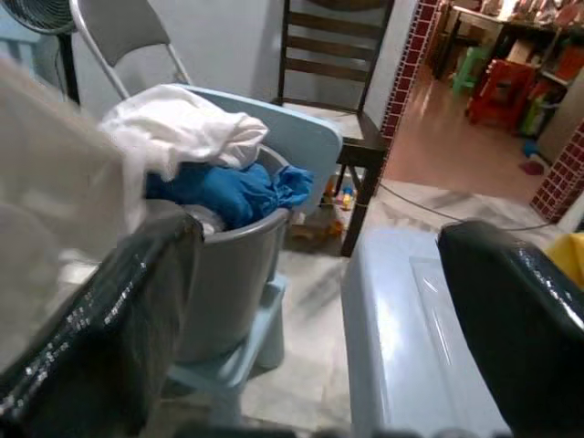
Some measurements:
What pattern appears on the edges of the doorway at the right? A grid of dark red tiles.
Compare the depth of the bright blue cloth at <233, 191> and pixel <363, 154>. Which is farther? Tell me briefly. pixel <363, 154>
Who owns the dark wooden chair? The photo cannot show that.
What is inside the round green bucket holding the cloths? The bucket is grey, not green; it holds cloths.
